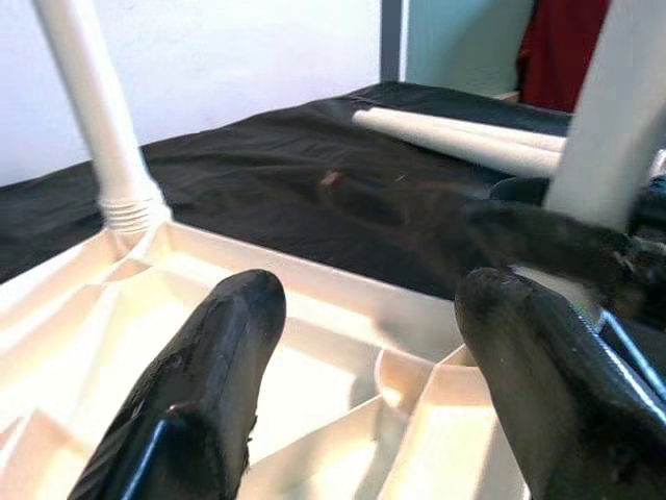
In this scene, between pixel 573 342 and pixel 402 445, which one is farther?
pixel 402 445

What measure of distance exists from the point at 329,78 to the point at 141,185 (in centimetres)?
59.2

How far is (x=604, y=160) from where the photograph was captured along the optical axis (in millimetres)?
176

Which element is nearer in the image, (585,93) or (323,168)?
(585,93)

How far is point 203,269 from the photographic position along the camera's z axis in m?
0.32

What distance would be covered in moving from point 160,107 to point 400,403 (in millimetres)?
577

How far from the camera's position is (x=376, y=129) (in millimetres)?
621

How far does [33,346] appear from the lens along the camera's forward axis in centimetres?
25.5

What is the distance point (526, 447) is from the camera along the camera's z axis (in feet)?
0.24

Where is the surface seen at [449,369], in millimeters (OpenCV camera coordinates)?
(55, 59, 207)

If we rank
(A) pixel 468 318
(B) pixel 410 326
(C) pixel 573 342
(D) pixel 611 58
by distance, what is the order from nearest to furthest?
(C) pixel 573 342 < (A) pixel 468 318 < (D) pixel 611 58 < (B) pixel 410 326

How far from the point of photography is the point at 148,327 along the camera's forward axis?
267 mm

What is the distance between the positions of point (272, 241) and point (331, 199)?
0.09 m

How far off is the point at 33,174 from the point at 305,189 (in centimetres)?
35.2

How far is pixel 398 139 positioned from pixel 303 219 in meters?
0.26

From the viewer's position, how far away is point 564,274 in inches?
7.20

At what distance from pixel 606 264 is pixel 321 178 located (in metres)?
0.33

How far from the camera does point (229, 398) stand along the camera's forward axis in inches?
2.57

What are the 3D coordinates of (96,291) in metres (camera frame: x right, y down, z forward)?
(-0.164, 0.029, 0.289)

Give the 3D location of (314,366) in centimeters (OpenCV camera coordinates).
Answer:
(-1.2, 6.5, 23.5)

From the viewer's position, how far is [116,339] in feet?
0.85

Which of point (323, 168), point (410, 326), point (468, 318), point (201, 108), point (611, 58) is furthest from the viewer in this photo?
point (201, 108)
